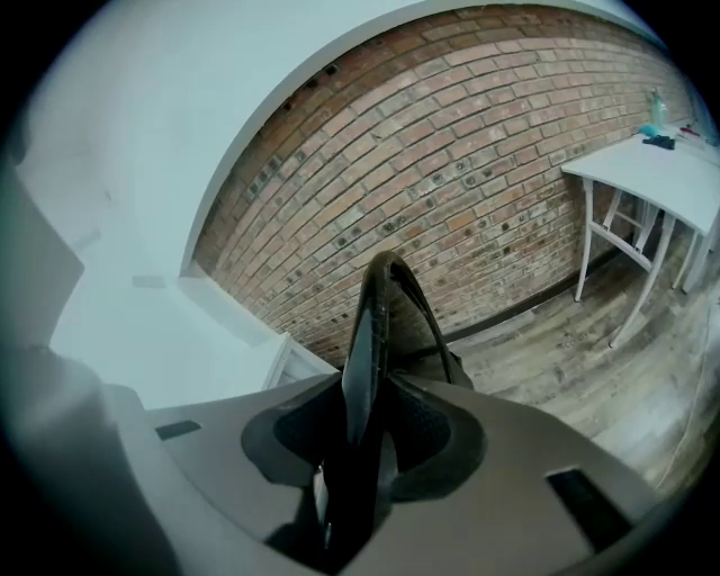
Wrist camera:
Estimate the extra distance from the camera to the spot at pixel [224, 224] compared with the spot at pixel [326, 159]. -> It's 164 millimetres deeper.
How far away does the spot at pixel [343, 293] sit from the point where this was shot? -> Approximately 833 millimetres.
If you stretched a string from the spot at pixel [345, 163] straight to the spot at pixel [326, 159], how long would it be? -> I'd say 68 millimetres.
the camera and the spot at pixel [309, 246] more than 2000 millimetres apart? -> no
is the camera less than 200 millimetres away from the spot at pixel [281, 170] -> no
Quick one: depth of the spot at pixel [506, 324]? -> I'd say 808 millimetres.
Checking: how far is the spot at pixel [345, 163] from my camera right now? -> It's 484 millimetres away.
